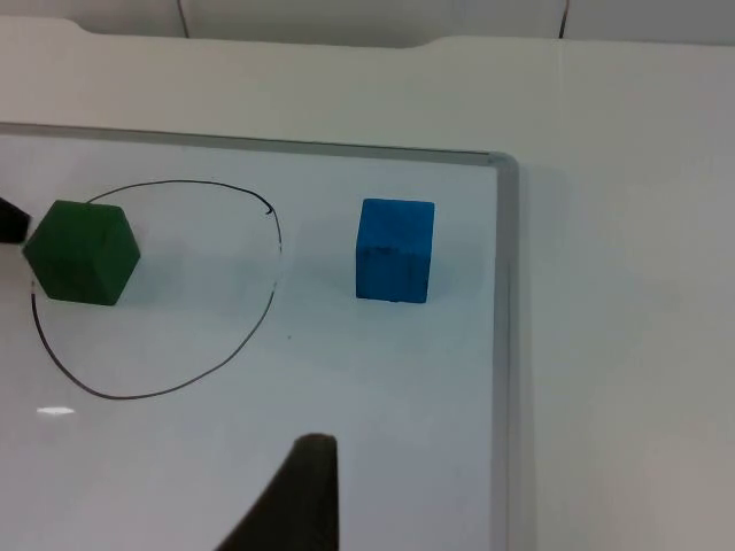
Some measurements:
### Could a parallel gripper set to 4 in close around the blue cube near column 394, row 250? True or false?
True.

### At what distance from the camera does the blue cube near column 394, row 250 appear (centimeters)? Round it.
44

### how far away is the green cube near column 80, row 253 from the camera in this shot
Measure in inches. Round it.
18

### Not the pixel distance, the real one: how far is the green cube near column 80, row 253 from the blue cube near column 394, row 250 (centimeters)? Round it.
20

